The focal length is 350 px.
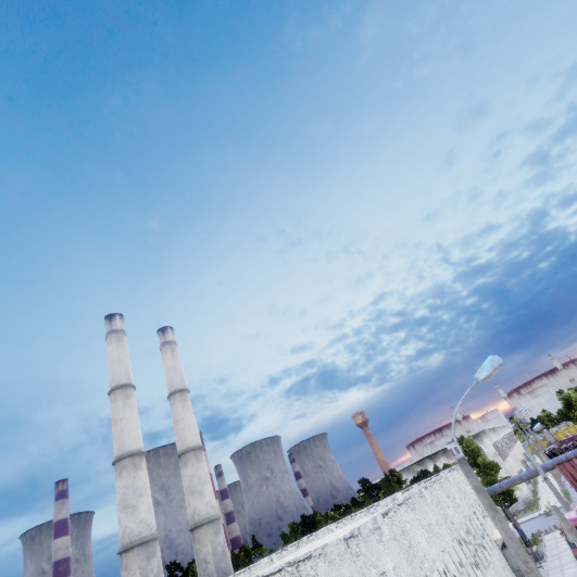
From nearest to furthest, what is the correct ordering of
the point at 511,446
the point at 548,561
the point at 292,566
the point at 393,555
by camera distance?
the point at 292,566, the point at 393,555, the point at 548,561, the point at 511,446

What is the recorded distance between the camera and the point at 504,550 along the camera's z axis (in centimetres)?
2740

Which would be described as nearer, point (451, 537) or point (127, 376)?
point (451, 537)

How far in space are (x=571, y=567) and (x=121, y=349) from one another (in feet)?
131

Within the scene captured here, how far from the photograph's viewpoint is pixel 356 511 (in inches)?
1528

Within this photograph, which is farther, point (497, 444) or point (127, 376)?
point (497, 444)

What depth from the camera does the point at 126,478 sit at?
28.0 meters

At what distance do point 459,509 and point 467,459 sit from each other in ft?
46.5

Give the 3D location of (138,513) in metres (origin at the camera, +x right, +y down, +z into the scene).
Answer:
(-11.51, 17.22, 26.84)

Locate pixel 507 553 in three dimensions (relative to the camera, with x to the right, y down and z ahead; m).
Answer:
(16.01, 19.62, 27.25)

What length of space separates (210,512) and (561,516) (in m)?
26.0

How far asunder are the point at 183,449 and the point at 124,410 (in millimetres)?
7427

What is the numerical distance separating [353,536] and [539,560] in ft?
89.5

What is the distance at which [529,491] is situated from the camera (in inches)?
2098

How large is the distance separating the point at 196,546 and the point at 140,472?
8398 millimetres

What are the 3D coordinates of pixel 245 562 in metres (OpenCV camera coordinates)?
(-4.83, 29.44, 38.48)

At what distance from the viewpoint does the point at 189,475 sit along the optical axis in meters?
33.3

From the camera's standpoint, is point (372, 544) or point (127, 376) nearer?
point (372, 544)

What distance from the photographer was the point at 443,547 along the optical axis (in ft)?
64.0

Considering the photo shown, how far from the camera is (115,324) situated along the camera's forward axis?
119 feet

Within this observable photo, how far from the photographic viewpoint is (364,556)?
43.4 ft

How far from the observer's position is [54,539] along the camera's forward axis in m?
78.3

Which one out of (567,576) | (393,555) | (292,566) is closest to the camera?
(292,566)
